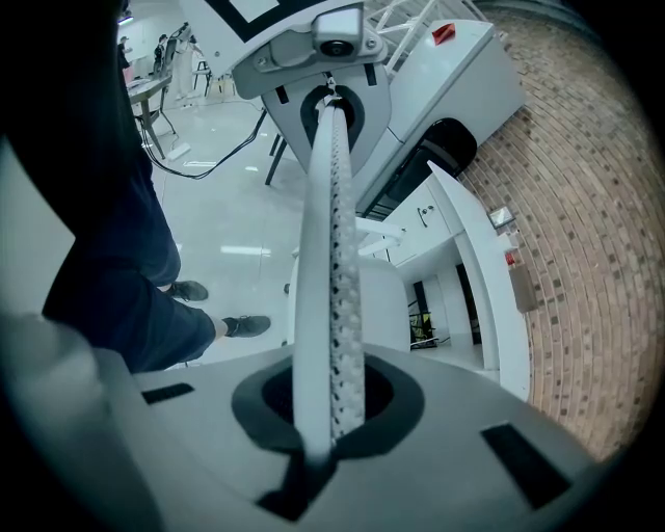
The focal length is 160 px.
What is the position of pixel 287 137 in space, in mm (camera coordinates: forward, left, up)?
(105, 36, 104)

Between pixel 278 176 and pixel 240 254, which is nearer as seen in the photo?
pixel 240 254

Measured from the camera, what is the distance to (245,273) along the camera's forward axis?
2.567ft

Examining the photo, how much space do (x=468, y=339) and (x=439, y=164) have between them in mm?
1066

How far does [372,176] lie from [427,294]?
0.944 meters

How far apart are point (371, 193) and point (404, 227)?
17.72 inches

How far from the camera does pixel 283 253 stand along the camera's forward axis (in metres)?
0.908

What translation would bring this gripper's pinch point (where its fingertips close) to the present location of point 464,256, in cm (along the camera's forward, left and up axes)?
(36.0, -49.2, 8.2)

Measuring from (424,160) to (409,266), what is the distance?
63.9cm

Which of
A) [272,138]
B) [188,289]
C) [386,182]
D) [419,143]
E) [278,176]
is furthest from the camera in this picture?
[272,138]

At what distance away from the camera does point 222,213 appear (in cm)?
84.7

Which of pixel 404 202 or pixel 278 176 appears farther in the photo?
pixel 278 176

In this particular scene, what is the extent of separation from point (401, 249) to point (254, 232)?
2.795ft

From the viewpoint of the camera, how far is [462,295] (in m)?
0.767

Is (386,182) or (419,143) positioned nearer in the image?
(419,143)

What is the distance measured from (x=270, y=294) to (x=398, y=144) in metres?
1.087

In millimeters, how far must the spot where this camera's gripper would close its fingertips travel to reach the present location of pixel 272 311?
749

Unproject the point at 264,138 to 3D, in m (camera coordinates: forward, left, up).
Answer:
(1.254, 0.678, 1.268)

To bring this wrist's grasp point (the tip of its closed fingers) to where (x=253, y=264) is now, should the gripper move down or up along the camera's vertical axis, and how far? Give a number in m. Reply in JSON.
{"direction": "up", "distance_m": 0.051}

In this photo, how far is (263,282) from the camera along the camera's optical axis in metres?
0.802

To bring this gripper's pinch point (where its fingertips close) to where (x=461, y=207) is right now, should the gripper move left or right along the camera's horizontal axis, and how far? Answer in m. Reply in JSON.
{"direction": "right", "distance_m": 0.517}

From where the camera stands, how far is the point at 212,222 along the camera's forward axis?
2.631ft

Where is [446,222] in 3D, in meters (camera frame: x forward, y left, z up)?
(0.535, -0.461, 0.166)

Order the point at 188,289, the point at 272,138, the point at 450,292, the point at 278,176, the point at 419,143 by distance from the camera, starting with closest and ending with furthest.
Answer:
1. the point at 188,289
2. the point at 419,143
3. the point at 450,292
4. the point at 278,176
5. the point at 272,138

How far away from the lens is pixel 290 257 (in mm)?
914

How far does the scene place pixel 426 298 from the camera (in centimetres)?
107.4

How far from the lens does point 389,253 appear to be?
2.810 ft
